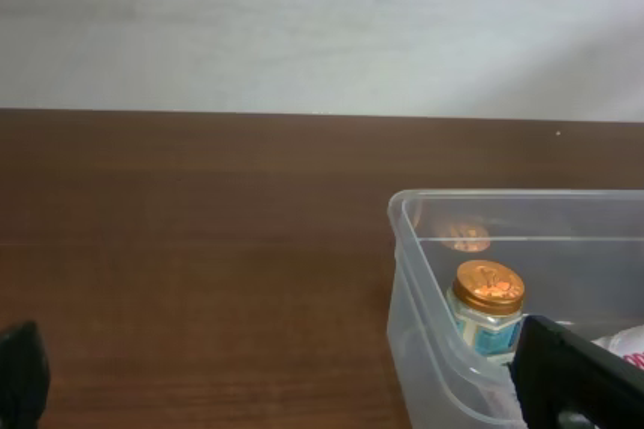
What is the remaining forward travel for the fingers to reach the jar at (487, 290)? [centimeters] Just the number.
14.3
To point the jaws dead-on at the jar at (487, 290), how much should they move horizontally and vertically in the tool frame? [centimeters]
right: 11.3; down: 10.6
